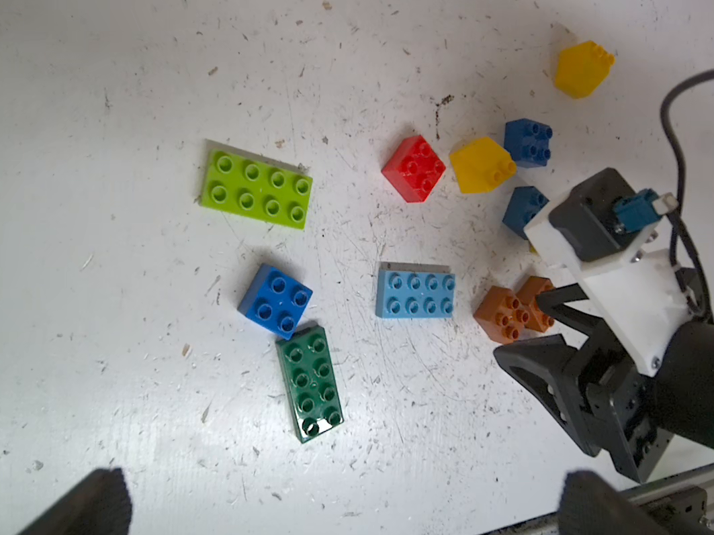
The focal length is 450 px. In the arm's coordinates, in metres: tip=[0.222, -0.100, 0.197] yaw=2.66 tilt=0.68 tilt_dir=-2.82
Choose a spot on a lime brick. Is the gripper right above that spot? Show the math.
Lime brick: pixel (257, 188)
Spot straight below the gripper: (184, 334)
Gap right in the image ≈ 0.039 m
Gap up in the image ≈ 0.079 m
Image right, in the arm's axes = (cos(yaw), sin(yaw)) = (cos(2.66), sin(2.66)) = (-0.886, 0.463)
Image up, in the arm's axes = (-sin(yaw), cos(yaw)) = (-0.463, -0.886)
Move = gap right * image right + gap up * image up = 0.039 * (-0.886, 0.463) + 0.079 * (-0.463, -0.886) = (-0.071, -0.052) m
Goal = tip + move = (0.222, -0.100) + (-0.071, -0.052) = (0.151, -0.152) m
Length of the move = sqrt((-0.071)^2 + (-0.052)^2) = 0.088 m
Lined up (within 0.02 m)? 0.088 >= 0.02, so no
